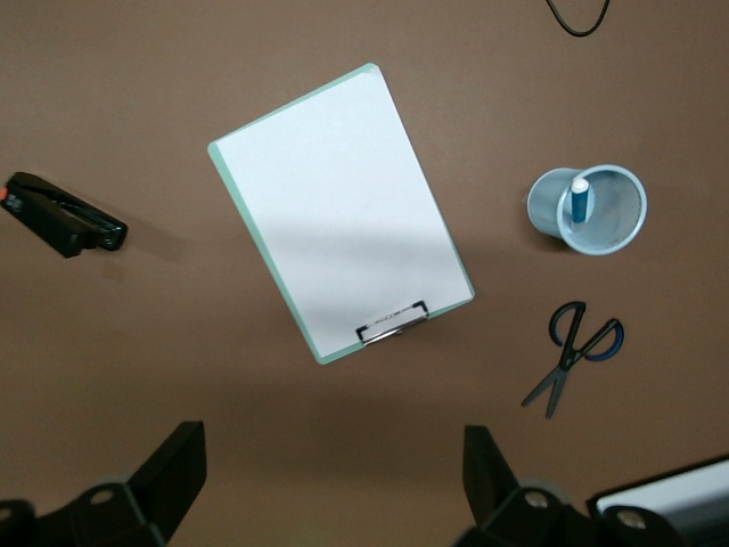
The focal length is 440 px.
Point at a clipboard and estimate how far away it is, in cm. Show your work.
Location: (340, 210)
Edge pixels: (290, 103), (395, 312)
Span in pixels = sqrt((395 - 290)**2 + (312 - 103)**2) = 234 px
True span ~ 28.4 cm
Depth = focal length * true span / span in pixels = 440 * 28.4 / 234 = 53.4 cm
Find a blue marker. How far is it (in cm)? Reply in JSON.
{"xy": [580, 204], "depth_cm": 45.4}
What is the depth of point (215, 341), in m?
0.580
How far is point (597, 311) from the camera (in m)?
0.561
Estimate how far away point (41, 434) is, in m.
0.615
